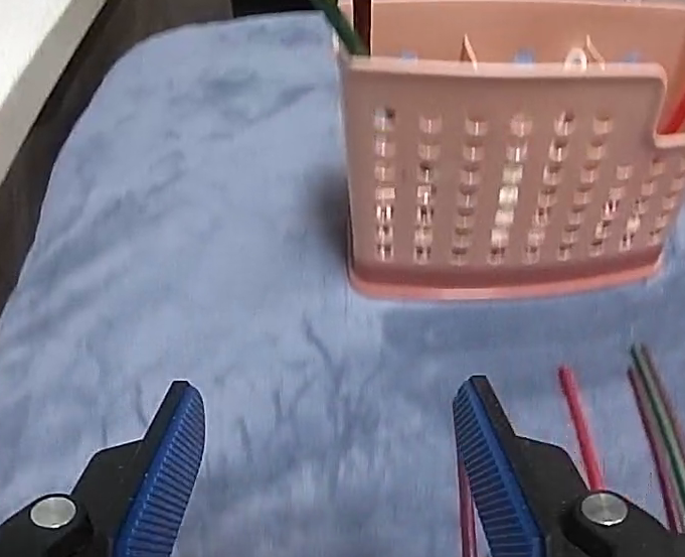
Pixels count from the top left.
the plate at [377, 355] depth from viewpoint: can't see any plate
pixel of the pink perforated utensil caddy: [502, 170]
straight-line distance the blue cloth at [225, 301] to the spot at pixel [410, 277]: 0.100 m
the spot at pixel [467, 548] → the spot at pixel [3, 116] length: 0.392 m
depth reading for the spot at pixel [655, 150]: 0.254 m
